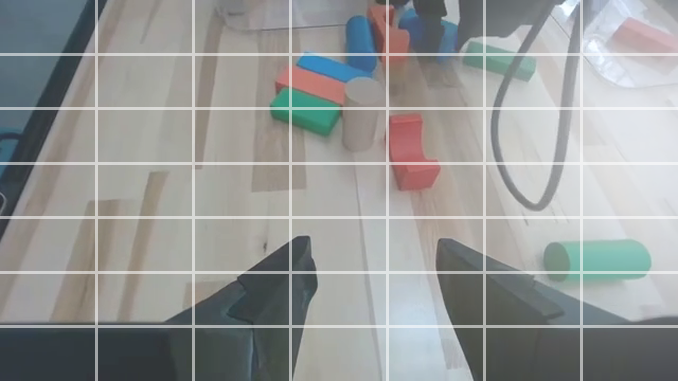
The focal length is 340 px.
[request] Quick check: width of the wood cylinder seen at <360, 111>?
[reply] It's about 0.029 m across.
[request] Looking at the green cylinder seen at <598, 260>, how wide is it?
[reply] Somewhere near 0.029 m.
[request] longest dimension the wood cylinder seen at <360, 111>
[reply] Roughly 0.066 m.
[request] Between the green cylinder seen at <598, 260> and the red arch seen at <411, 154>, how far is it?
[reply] 0.160 m or so.
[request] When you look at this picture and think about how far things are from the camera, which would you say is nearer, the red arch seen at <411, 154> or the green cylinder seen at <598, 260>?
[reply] Pretty sure it's the green cylinder.
